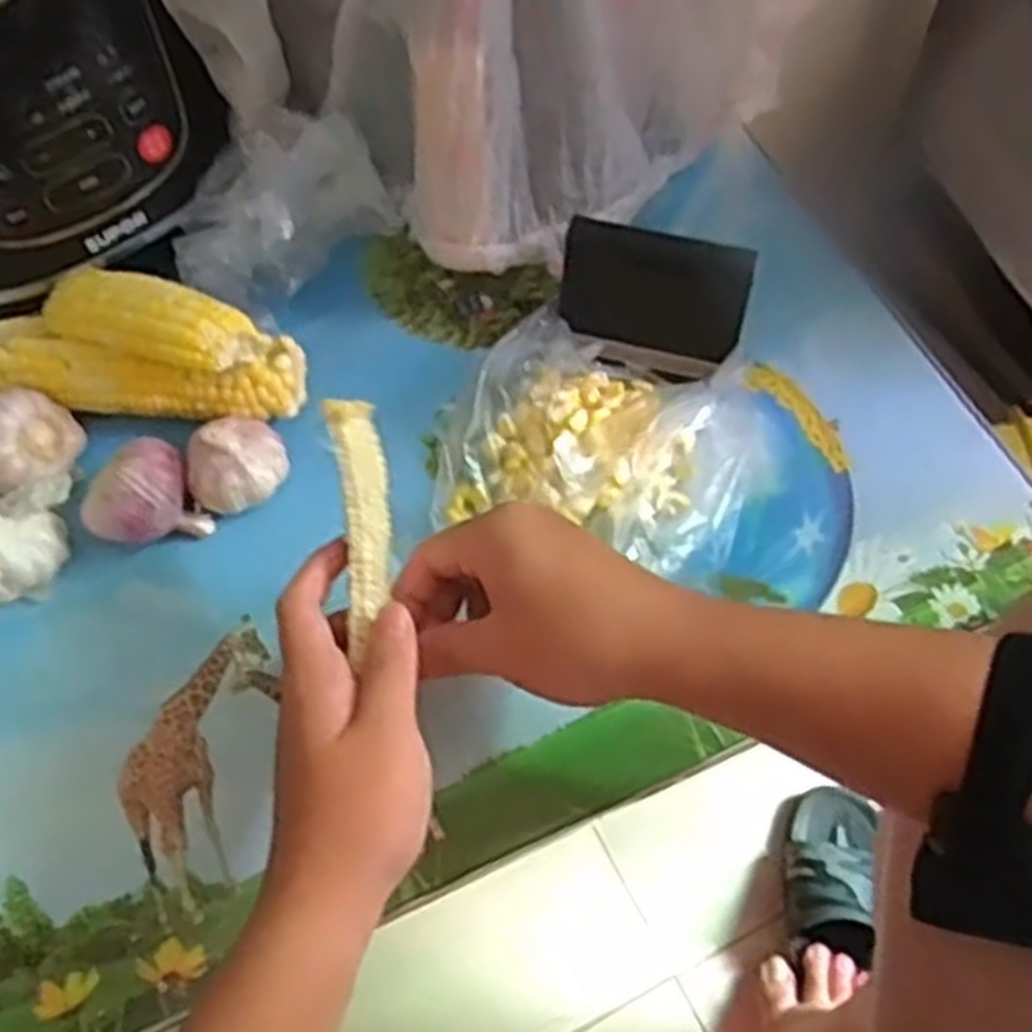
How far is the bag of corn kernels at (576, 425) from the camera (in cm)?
55.4
